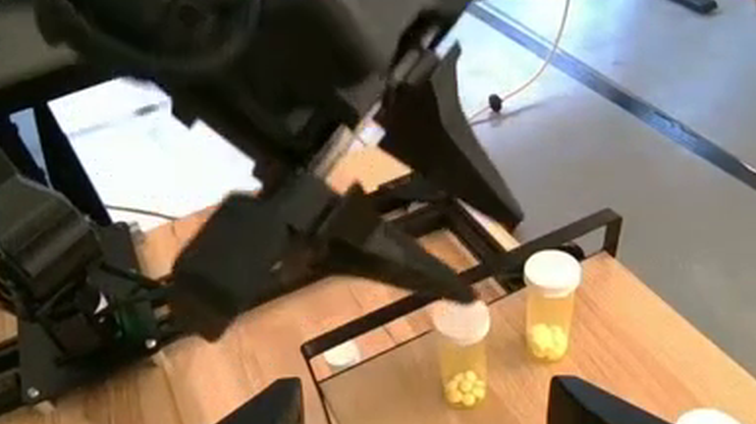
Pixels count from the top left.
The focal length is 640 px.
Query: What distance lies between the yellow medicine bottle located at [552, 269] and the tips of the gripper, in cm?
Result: 21.5 cm from the fingertips.
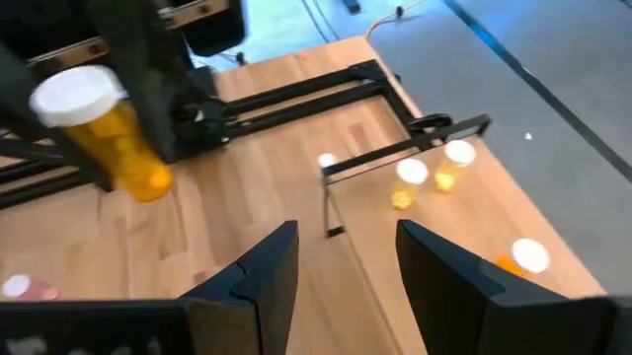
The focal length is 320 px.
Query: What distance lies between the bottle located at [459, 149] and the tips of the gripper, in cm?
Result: 23.1 cm from the fingertips.
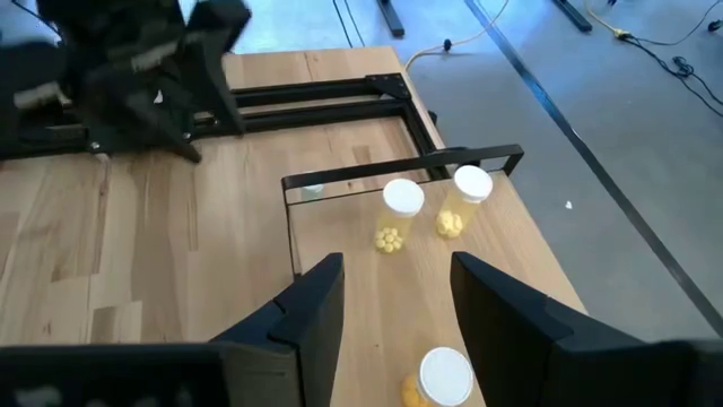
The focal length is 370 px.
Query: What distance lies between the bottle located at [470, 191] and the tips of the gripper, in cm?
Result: 14.4 cm from the fingertips.
